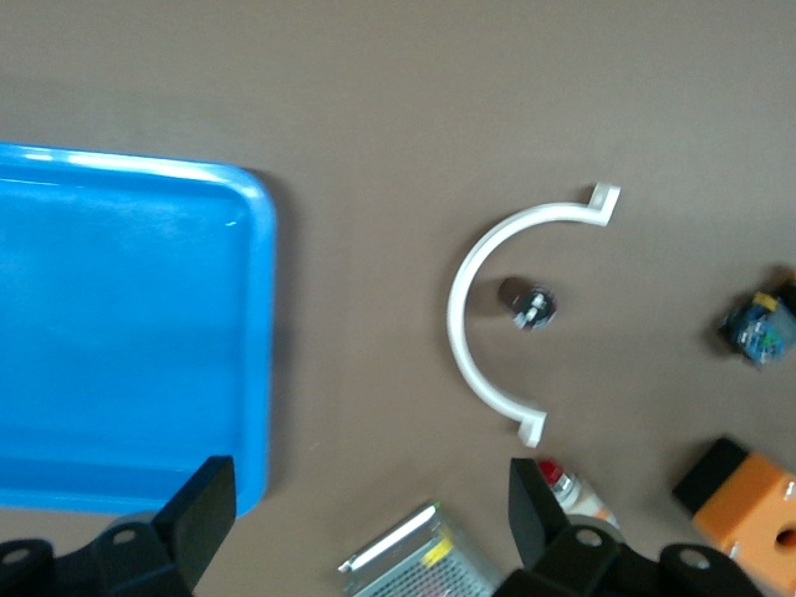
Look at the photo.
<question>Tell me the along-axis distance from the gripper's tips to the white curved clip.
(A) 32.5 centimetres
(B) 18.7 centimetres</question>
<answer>(B)</answer>
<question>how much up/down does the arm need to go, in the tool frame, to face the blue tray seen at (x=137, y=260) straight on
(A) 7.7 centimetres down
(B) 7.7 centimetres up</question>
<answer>(B)</answer>
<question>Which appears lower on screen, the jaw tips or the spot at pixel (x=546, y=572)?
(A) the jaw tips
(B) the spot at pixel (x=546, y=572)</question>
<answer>(B)</answer>
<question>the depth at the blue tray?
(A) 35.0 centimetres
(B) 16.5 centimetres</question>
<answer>(A)</answer>
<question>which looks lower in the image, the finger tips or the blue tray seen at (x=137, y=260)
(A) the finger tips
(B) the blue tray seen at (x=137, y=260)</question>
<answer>(A)</answer>
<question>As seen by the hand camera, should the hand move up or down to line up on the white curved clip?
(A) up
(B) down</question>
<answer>(A)</answer>
